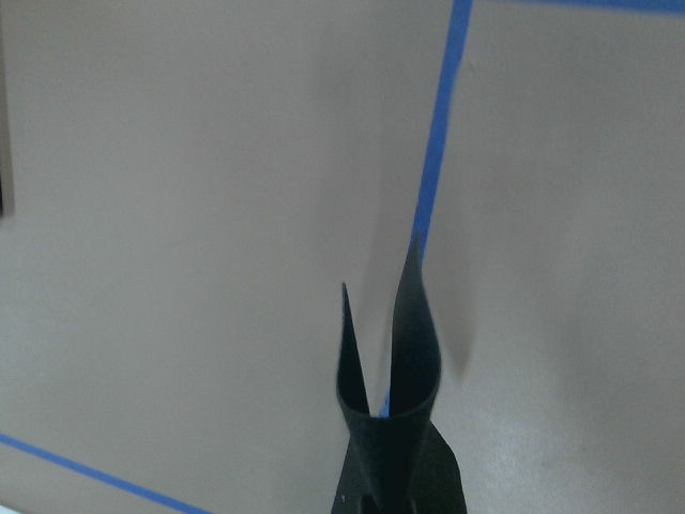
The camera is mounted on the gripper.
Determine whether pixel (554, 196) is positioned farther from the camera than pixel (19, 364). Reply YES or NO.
NO.
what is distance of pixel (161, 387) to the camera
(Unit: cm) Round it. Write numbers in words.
Thirty-eight centimetres.
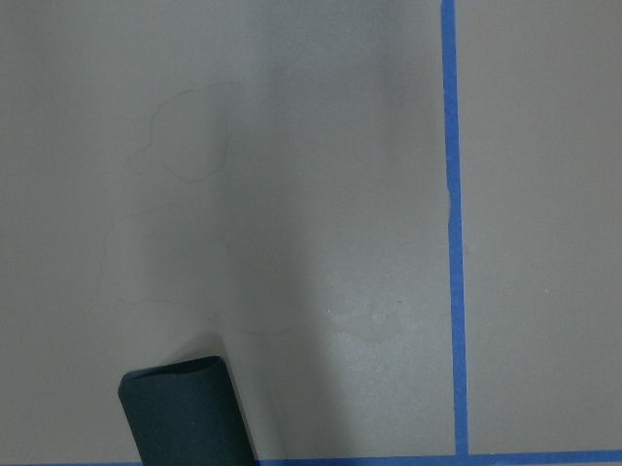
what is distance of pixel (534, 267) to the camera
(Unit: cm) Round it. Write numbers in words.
Thirty-four centimetres.
